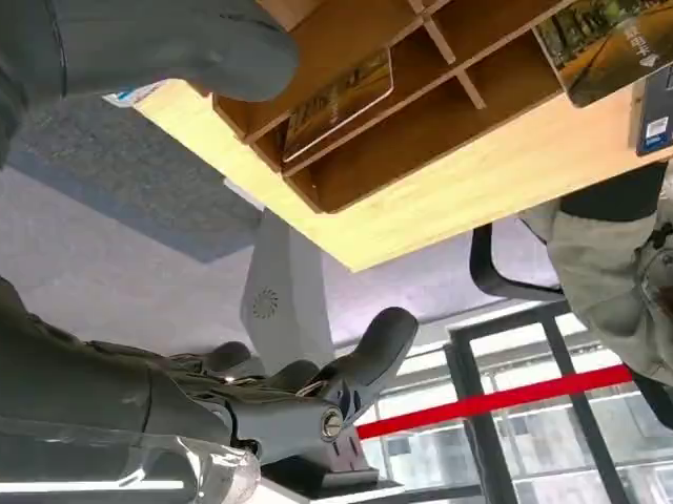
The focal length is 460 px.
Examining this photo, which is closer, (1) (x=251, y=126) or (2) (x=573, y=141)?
(1) (x=251, y=126)

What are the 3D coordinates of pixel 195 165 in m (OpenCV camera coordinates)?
(-0.504, -0.309, 1.582)

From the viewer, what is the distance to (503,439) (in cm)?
277.6

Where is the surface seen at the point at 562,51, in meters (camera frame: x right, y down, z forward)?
(0.091, -0.082, 0.193)

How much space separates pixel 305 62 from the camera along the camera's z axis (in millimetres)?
221

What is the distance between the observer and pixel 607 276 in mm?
809

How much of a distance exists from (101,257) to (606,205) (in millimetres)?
1995

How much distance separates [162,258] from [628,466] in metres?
2.637

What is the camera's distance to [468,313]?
3.232 metres

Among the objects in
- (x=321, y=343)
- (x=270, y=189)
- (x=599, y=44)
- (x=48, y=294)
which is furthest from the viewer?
(x=48, y=294)

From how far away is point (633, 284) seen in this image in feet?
2.652

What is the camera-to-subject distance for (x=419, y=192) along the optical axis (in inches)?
19.87

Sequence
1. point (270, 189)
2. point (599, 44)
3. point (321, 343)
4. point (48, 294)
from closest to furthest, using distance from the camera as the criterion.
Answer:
point (599, 44) < point (270, 189) < point (321, 343) < point (48, 294)

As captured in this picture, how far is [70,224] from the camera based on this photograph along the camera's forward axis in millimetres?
1773

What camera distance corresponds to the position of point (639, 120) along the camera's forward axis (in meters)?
0.435

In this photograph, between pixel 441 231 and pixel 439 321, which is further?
pixel 439 321

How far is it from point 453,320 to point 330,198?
3144 millimetres

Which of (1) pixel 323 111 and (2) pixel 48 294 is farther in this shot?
(2) pixel 48 294

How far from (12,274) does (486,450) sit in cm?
274.8

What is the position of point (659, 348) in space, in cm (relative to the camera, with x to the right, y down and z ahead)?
(54.3, 16.3, 81.2)

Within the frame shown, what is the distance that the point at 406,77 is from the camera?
21.1cm

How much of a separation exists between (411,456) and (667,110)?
3.235 metres
